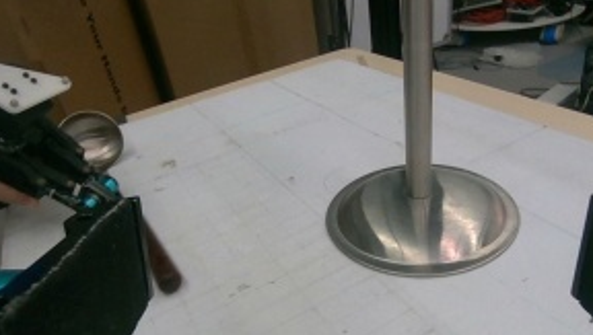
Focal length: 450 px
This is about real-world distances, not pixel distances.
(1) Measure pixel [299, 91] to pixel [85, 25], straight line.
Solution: about 133.1cm
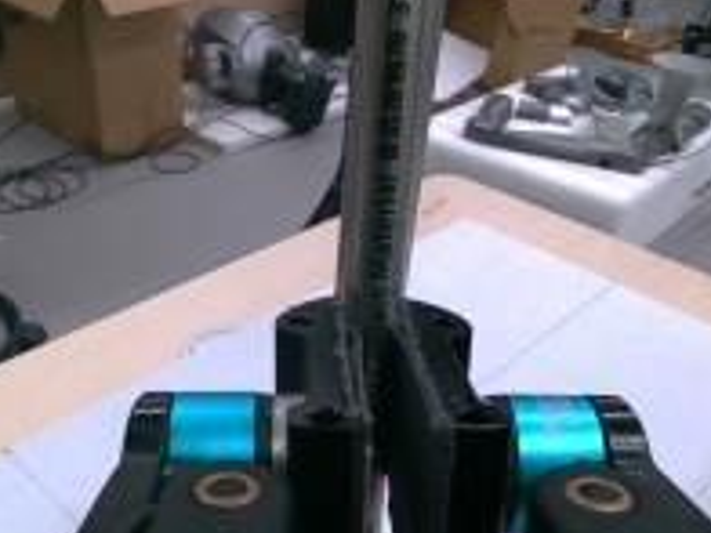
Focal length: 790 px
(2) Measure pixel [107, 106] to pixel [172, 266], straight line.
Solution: about 65.6cm
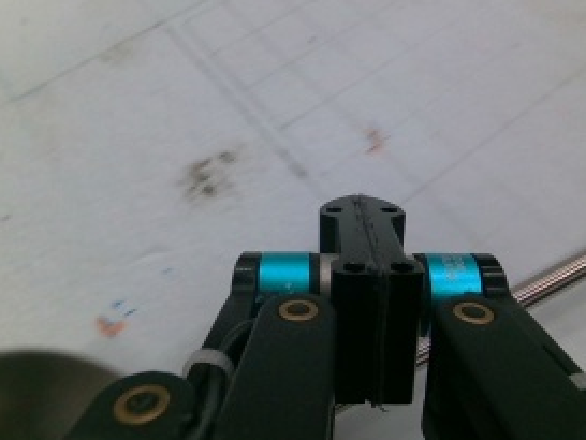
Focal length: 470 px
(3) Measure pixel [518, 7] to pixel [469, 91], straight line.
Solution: about 5.0cm
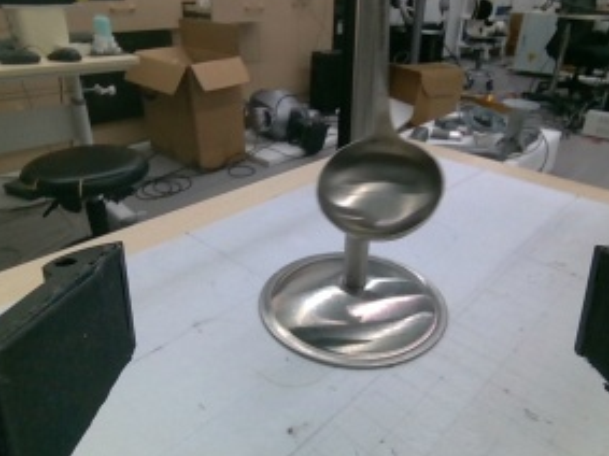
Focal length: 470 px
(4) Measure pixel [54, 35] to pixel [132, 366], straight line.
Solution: about 156.8cm
